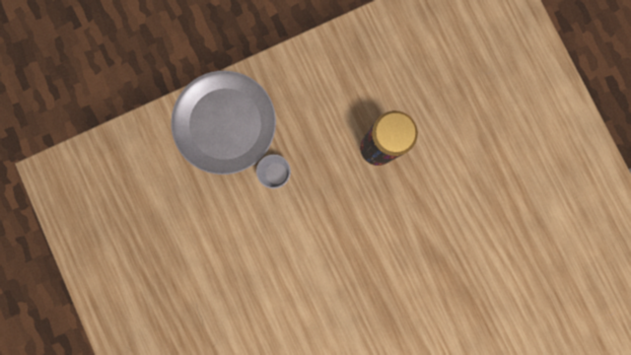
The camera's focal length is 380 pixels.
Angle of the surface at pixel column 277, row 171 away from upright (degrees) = 90 degrees
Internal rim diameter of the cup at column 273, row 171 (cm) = 4 centimeters
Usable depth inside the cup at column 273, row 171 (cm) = 4 centimeters
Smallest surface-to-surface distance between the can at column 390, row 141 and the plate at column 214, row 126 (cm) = 13 centimeters
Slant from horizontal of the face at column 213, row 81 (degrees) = 23 degrees
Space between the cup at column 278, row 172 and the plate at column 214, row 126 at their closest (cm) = 1 centimeter
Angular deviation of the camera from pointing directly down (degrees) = 4 degrees
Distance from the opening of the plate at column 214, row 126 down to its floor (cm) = 1 centimeter
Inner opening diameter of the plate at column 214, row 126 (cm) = 15 centimeters
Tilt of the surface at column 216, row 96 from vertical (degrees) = 90 degrees
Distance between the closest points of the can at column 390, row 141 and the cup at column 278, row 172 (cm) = 11 centimeters
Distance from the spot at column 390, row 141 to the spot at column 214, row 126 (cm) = 28 centimeters
